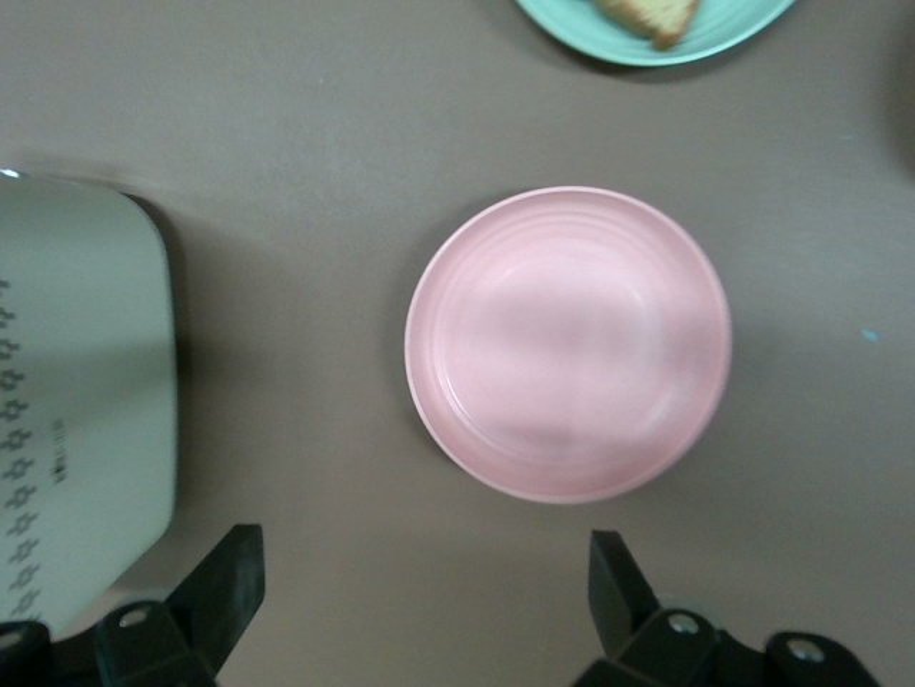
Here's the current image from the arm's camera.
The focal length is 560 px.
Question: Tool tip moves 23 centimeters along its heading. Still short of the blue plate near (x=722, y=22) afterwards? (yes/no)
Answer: no

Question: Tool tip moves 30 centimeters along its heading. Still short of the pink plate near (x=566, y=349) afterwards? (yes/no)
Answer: no

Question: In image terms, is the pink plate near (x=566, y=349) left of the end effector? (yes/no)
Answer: no

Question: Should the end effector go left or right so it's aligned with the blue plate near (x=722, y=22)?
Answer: right

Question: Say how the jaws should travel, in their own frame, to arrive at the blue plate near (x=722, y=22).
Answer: right by 15.6 centimeters; up by 23.2 centimeters; forward by 16.4 centimeters

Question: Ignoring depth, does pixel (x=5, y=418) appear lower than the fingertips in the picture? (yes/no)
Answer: no

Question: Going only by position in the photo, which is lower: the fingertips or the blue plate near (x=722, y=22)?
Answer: the fingertips

